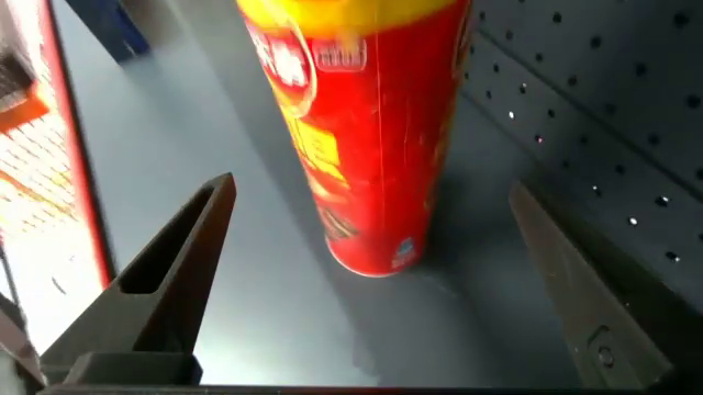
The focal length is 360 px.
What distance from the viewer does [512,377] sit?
199 millimetres

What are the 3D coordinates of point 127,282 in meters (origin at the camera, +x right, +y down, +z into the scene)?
(-0.048, 0.019, 0.077)

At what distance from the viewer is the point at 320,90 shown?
0.321ft

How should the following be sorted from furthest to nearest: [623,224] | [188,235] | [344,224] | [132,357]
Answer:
[623,224], [344,224], [188,235], [132,357]

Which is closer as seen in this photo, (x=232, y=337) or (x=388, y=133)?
(x=388, y=133)

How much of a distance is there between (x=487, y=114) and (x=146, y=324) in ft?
0.881

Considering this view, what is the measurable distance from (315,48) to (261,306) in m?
0.190

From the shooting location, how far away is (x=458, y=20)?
91 millimetres

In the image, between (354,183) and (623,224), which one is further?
(623,224)

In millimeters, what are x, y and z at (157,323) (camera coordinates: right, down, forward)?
(-38, 25, 70)

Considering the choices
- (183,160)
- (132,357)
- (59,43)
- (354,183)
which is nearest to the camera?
(132,357)

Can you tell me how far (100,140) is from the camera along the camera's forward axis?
1.070 ft

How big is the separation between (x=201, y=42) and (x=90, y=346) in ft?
1.284

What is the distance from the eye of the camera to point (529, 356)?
0.668 feet

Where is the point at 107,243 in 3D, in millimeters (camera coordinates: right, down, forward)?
(-185, 35, 269)

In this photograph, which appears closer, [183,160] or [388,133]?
[388,133]

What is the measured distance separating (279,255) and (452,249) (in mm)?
117

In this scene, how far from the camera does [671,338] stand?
0.221 ft

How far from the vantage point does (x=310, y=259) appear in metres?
0.246

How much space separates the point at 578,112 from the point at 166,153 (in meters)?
0.314

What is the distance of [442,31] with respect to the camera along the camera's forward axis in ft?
0.293

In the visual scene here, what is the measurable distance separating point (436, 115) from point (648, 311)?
74 millimetres

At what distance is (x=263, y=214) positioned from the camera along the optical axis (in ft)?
0.886
